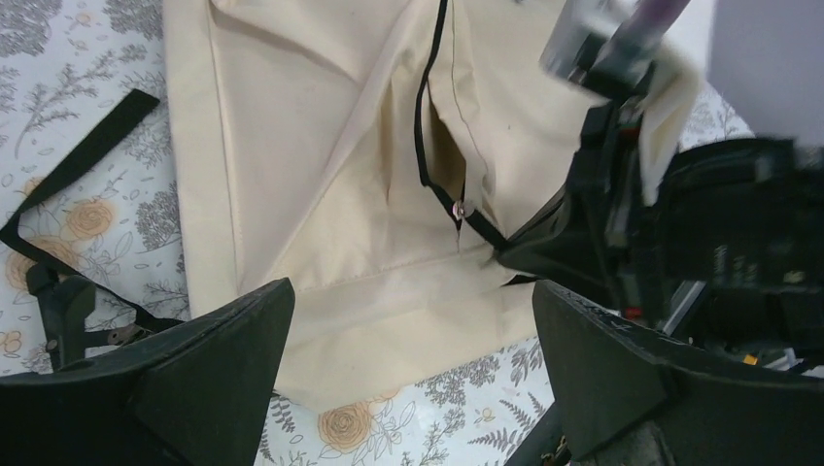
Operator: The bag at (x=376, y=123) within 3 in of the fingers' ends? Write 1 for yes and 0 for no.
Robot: 0
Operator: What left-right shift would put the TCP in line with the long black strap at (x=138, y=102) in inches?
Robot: 8.7 left
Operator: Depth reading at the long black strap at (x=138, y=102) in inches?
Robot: 13.2
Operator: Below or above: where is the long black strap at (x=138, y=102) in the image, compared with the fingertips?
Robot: above
